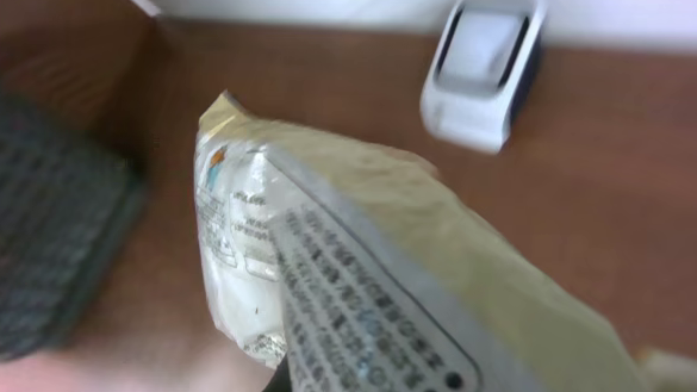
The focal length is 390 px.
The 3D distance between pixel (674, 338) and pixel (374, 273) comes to 346 mm.
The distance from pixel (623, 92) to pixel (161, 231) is 610 mm.
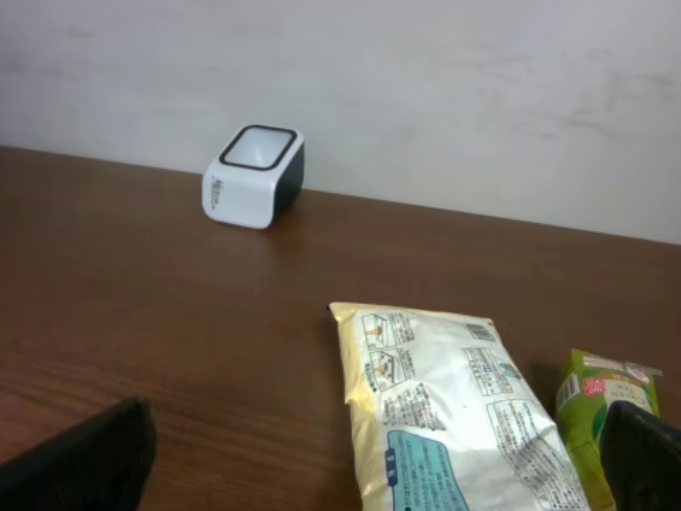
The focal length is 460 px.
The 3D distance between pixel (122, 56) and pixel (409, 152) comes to 407 mm.
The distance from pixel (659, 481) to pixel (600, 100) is 541 mm.
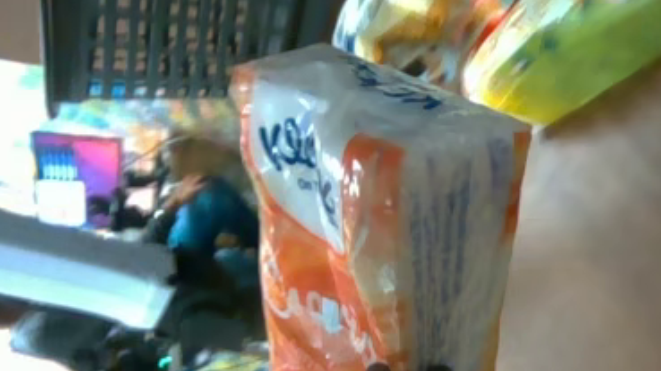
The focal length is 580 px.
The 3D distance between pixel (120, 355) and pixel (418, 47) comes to 1469 mm.
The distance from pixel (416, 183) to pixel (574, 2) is 173 mm.
